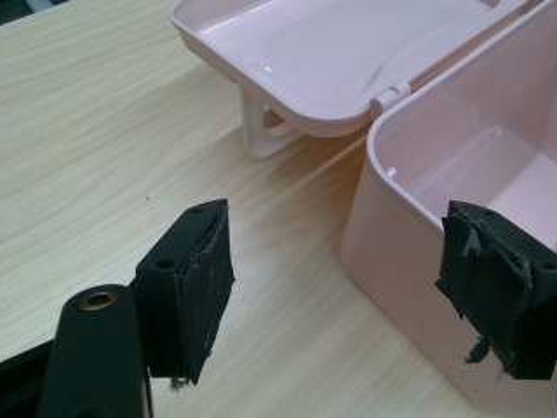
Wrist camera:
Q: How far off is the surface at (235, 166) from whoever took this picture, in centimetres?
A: ~30.9cm
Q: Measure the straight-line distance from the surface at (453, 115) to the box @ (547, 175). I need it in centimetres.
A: ~12.7cm
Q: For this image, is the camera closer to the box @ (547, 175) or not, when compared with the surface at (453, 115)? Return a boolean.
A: false
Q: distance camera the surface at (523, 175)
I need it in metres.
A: ~0.299m
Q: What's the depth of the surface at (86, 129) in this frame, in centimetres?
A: ~32.7cm
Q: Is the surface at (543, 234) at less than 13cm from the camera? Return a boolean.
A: false
